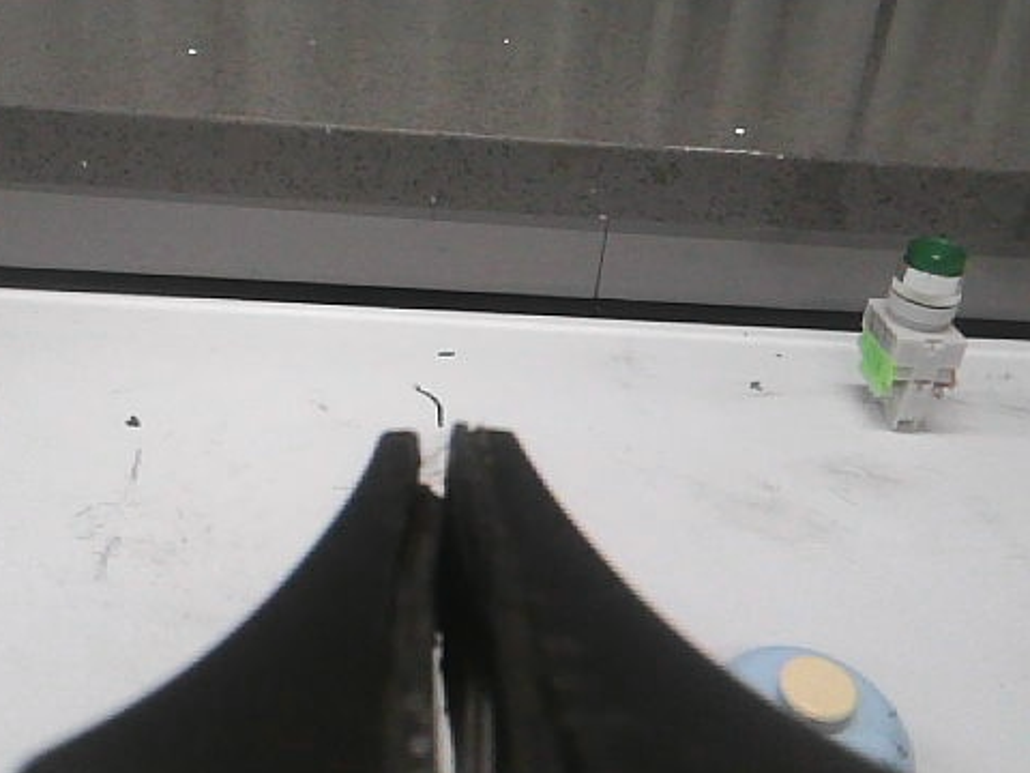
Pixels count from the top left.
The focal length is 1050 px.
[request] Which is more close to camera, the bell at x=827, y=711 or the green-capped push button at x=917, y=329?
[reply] The bell.
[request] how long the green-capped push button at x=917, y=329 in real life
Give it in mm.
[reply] 84mm.
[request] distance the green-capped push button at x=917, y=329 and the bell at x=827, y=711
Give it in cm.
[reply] 21.9cm.
